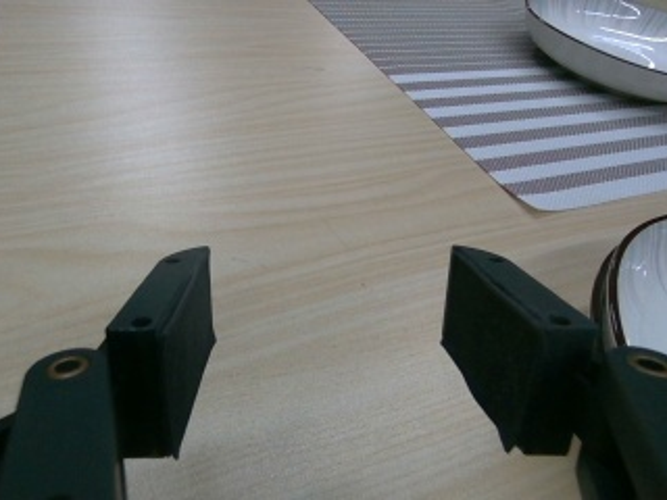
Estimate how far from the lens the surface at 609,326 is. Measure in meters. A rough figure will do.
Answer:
0.12
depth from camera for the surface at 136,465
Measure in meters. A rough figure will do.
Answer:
0.12
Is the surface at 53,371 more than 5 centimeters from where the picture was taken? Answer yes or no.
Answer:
yes
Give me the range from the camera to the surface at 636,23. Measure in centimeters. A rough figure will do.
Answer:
45
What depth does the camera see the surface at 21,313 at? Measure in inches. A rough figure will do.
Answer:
6
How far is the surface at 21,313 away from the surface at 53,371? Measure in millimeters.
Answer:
106
